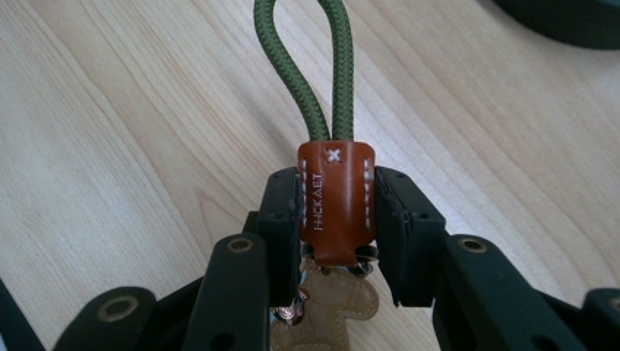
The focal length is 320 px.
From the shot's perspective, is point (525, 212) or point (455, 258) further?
point (525, 212)

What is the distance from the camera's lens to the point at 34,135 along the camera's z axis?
0.531 feet

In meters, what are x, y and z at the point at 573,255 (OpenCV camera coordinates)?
(0.127, 0.038, 0.151)

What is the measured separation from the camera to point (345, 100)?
99 mm

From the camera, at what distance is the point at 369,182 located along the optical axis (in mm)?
96

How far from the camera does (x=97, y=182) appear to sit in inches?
6.23

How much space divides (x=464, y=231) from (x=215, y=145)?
0.424 ft

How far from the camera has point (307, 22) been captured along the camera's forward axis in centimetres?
16.8

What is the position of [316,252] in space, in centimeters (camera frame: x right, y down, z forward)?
(0.2, 2.3, 9.3)

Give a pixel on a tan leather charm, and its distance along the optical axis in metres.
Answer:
[329,307], 0.114 metres

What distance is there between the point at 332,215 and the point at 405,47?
115 millimetres

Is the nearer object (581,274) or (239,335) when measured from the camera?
(239,335)

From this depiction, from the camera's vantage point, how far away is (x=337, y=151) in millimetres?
93

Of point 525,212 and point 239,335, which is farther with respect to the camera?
point 525,212

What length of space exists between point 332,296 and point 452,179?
0.086 meters

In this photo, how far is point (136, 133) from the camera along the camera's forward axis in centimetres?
16.1

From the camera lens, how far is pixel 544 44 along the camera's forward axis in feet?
0.541

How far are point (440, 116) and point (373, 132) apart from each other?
0.035m
